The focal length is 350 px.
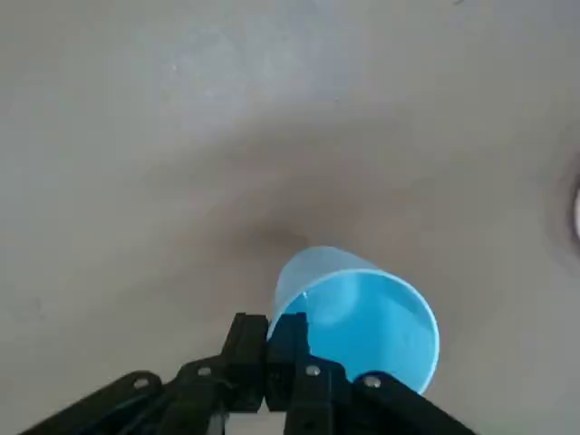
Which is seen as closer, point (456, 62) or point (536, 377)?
point (456, 62)

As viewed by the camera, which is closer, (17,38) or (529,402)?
(17,38)

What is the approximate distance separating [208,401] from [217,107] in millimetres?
246

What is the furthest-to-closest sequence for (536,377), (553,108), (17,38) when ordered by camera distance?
(536,377) > (553,108) > (17,38)

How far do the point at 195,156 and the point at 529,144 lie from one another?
11.99 inches

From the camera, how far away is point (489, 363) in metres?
0.40

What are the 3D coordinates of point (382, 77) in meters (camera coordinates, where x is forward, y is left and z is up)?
(0.292, -0.075, 0.120)

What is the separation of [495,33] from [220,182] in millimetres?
263

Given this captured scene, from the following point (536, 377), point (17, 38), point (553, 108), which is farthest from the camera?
point (536, 377)

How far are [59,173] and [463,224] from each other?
0.37m

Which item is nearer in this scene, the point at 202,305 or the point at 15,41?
the point at 15,41

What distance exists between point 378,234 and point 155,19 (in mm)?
259

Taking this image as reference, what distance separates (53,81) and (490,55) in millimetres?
356

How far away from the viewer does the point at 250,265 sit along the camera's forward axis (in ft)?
1.09

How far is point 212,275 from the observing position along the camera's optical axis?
333mm

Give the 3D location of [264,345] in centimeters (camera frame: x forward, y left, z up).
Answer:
(12.0, 1.0, -4.3)

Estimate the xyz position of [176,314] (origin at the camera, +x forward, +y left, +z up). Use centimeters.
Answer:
(34.2, 11.4, -9.1)

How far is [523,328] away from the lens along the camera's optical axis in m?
0.39

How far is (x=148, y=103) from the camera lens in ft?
0.92

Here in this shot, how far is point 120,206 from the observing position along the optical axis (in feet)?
1.00

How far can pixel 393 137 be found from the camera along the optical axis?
0.31m

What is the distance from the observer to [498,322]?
0.38 metres

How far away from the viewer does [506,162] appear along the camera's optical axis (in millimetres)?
326
